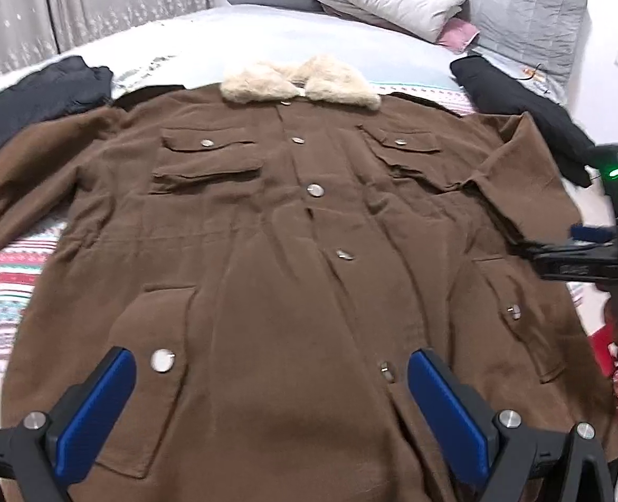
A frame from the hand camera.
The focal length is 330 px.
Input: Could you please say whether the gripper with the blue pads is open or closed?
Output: The gripper is open.
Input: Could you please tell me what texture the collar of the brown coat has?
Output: Soft, fluffy and fur-like
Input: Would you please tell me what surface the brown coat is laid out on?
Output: The coat is laid out on a bed.
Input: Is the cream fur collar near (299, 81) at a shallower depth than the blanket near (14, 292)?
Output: no
